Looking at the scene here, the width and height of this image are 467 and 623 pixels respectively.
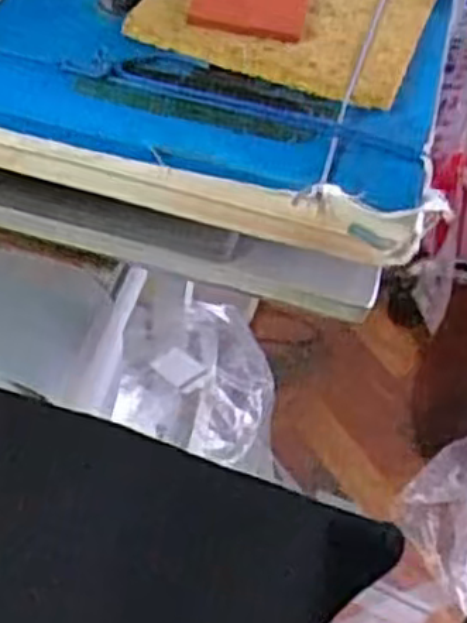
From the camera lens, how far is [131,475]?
0.576m

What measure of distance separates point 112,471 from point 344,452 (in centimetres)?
118.2

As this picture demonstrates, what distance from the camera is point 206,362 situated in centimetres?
118.0

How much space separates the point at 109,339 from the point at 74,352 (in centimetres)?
3.3

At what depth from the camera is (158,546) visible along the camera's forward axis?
1.893ft

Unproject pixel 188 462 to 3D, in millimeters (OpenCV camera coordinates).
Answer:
(-29, 91, 578)

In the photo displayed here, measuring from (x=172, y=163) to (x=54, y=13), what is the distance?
0.154 m

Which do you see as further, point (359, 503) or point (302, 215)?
point (359, 503)

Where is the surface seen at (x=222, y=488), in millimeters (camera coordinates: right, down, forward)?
(-8, 107, 581)

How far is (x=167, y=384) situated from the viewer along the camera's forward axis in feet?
3.936

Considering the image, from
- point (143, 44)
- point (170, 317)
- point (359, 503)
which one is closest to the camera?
point (143, 44)

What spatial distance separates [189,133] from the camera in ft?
1.811

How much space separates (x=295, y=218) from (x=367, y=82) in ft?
0.354

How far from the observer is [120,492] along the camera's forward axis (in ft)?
1.888

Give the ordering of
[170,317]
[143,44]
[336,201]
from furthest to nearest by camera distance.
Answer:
[170,317], [143,44], [336,201]

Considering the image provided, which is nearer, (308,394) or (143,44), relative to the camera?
(143,44)

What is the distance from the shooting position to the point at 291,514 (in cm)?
58.5

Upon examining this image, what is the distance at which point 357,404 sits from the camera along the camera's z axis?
174.7 cm

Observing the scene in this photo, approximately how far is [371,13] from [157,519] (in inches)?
14.75

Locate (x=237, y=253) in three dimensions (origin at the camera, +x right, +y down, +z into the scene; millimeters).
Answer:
(3, -43, 664)

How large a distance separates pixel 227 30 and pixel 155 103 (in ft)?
0.274

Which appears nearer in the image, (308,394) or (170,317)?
(170,317)

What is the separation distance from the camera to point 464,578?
5.016 feet
